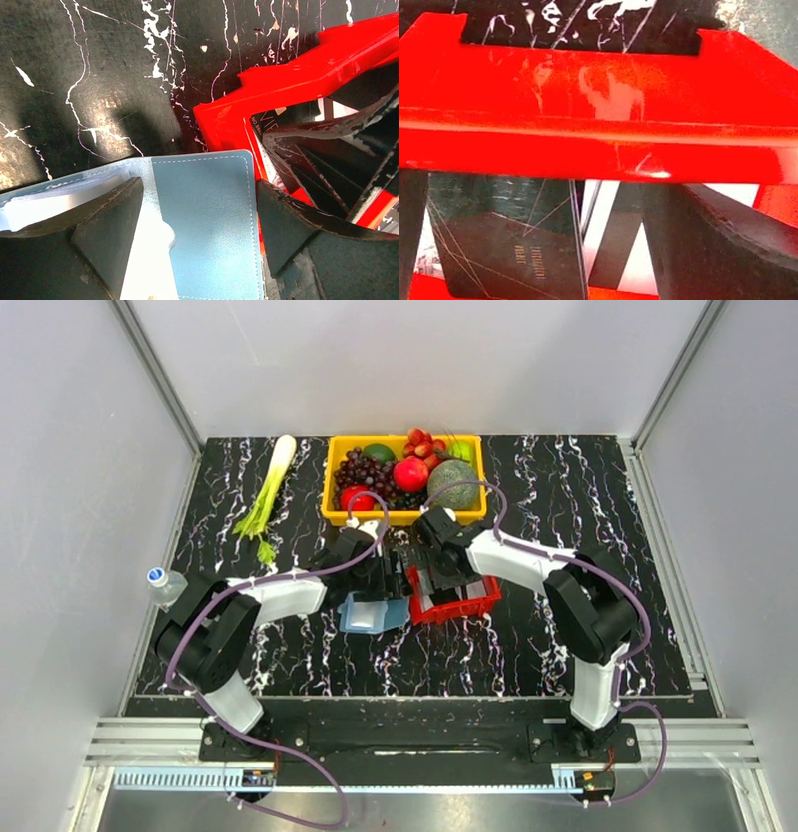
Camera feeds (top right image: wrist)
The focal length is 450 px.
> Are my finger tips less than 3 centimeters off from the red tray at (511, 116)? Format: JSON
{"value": false}
